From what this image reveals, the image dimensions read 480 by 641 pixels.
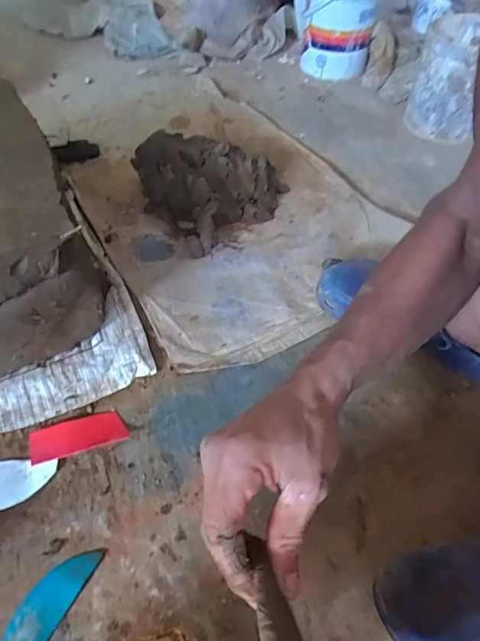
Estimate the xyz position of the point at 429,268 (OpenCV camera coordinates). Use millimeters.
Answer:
(154, -42, 363)

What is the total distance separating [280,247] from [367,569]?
452mm

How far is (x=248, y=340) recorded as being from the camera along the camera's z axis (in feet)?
1.994

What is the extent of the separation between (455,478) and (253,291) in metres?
0.349

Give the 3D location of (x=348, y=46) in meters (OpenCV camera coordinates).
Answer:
(0.246, -0.620, 1.015)

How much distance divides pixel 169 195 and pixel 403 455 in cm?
52.2

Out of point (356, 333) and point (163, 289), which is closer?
point (356, 333)

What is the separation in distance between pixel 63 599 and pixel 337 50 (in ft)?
3.677

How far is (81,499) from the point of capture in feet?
1.578

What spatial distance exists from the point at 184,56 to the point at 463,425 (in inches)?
41.62

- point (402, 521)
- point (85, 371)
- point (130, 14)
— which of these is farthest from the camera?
point (130, 14)

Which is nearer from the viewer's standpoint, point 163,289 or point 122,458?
point 122,458

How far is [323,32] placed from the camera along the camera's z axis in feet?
3.254

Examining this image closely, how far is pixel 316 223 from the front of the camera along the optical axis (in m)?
0.744

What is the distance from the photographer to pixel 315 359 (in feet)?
1.090

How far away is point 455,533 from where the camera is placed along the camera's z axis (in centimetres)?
46.5

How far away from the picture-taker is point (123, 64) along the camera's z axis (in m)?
1.165

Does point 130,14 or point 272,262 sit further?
point 130,14

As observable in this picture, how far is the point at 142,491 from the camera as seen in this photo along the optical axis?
490 mm

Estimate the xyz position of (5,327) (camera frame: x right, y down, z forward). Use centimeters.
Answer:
(-25.6, 0.7, 49.0)

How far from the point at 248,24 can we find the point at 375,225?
0.721m

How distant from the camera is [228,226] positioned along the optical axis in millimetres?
741

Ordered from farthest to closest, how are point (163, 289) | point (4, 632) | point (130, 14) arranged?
point (130, 14), point (163, 289), point (4, 632)
